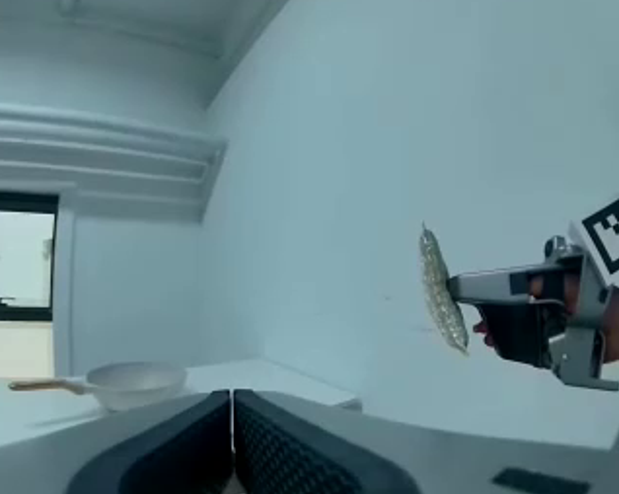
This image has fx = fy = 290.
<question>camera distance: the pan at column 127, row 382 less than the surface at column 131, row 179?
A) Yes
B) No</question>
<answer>A</answer>
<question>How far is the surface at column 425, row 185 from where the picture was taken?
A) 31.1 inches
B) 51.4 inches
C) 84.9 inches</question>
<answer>A</answer>
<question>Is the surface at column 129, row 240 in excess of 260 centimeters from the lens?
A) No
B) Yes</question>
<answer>A</answer>
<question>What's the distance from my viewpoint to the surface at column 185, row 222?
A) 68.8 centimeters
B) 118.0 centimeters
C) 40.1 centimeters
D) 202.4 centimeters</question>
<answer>D</answer>
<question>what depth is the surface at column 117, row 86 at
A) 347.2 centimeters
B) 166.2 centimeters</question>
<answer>B</answer>
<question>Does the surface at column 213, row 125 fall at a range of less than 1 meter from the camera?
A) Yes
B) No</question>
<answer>B</answer>
